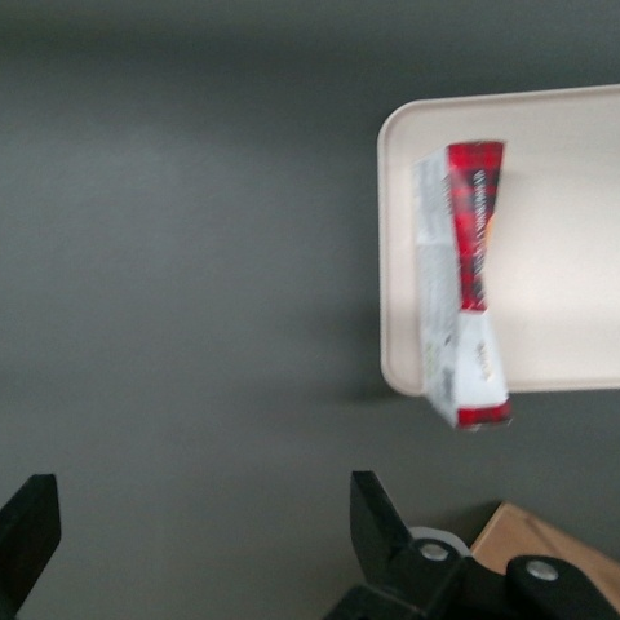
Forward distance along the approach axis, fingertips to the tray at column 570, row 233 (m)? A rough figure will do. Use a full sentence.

Only counting the approach direction, the tray at column 570, row 233 is forward of the fingertip plane by 0.30 m.

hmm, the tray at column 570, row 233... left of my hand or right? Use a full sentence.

The lateral correction needed for the tray at column 570, row 233 is to the right.

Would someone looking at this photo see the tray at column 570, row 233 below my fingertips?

No.

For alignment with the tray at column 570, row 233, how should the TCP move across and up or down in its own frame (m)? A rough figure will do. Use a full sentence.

The in-plane displacement from the gripper axis to the tray at column 570, row 233 amounts to 0.31 m to the right and 0.08 m up.

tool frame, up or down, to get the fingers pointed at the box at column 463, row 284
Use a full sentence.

For pointing at the box at column 463, row 284, the required vertical shift in the tool frame is up.

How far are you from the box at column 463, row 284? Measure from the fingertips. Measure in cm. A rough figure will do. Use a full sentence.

The box at column 463, row 284 is located 29 cm from the end effector's fingertips.

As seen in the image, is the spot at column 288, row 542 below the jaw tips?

Yes.

